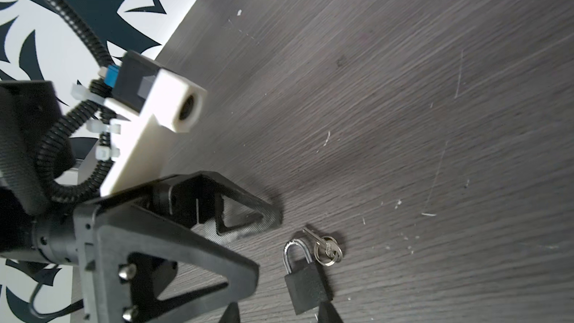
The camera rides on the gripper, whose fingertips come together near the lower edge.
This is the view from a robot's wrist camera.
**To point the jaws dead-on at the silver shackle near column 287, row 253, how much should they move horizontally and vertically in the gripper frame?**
Right 0.3 in; down 2.6 in

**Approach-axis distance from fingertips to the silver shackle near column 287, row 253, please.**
3.9 in

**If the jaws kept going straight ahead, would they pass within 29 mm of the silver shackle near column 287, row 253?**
No

